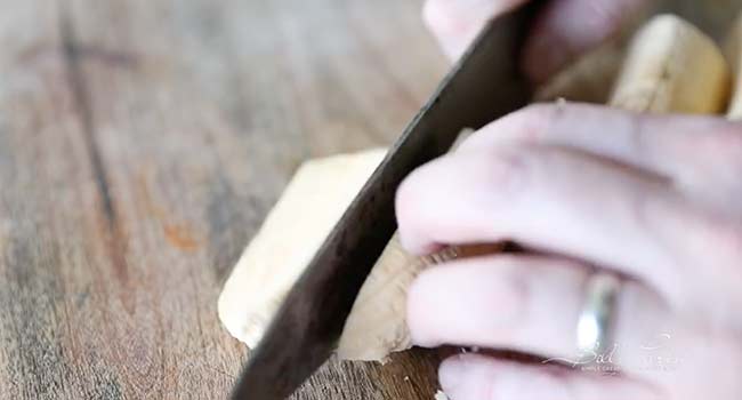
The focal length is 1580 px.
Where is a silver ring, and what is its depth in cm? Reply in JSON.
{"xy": [598, 313], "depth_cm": 34.4}
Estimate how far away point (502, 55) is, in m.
0.462
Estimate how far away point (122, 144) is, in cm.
49.1
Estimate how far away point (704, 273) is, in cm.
34.2
